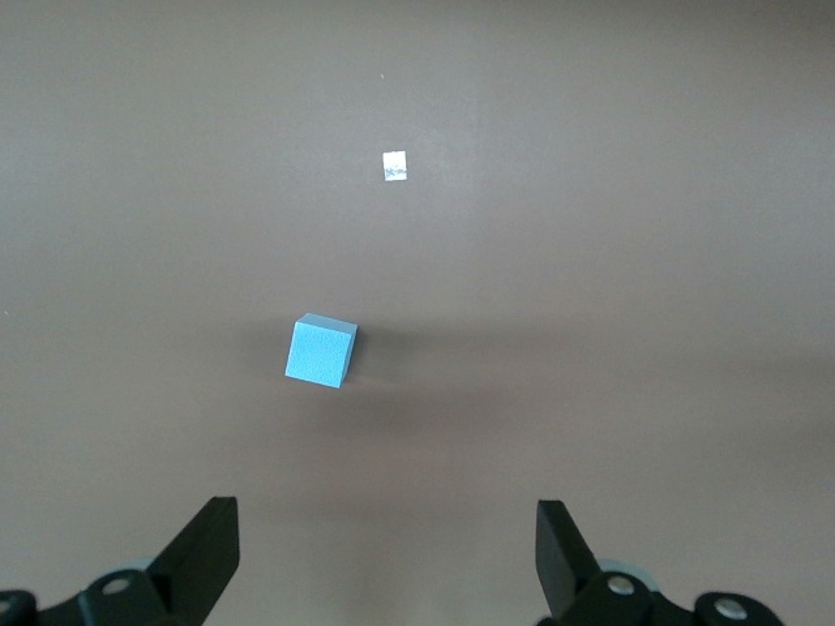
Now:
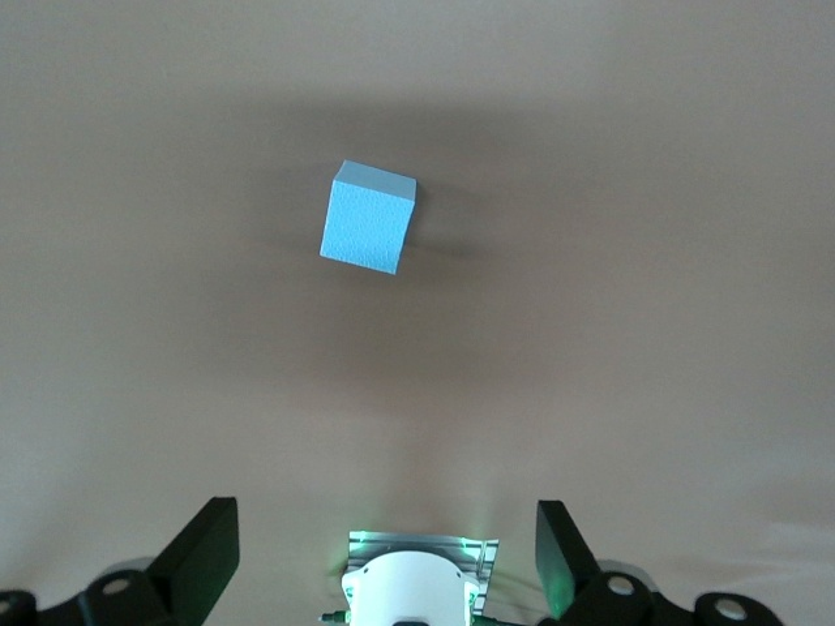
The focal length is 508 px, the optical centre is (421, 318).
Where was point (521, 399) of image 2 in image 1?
[453, 506]
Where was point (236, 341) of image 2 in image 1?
[217, 456]
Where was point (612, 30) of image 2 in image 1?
[479, 228]
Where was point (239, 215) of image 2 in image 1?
[229, 353]
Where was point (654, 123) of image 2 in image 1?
[517, 283]
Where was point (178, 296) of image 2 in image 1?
[174, 418]
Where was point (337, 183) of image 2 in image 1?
[298, 324]
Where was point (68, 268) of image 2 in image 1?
[94, 395]
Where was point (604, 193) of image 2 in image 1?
[492, 331]
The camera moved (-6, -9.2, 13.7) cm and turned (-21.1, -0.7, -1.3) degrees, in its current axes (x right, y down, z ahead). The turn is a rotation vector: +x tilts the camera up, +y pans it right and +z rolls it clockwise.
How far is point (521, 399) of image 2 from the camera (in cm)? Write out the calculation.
Match in image 1: (453, 506)
Lens distortion: small
Without the rotation = (453, 506) rotated by (21.1, 0.7, 1.3) degrees = (455, 312)
Disparity in y = 312 - 399 = -87 px
Pixels from centre = 312 - 318 = -6 px
Depth = (focal length × move down - pixels from centre × move ahead) / disparity = (508 × (-9.2) - (-6) × 13.7) / (-87) = (-4673.6 - (-82.2)) / (-87) = -4591.4 / (-87) = 52.8 cm
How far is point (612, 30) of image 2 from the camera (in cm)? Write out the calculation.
Match in image 1: (479, 228)
Lens distortion: small
Without the rotation = (479, 228) rotated by (21.1, 0.7, 1.3) degrees = (499, 12)
Disparity in x = 499 - 612 = -113 px
Pixels from centre = 499 - 421 = 78 px
Depth = (focal length × move right - pixels from centre × move ahead) / disparity = (508 × (-6) - 78 × 13.7) / (-113) = (-3048 - 1068.6) / (-113) = -4116.6 / (-113) = 36.4 cm
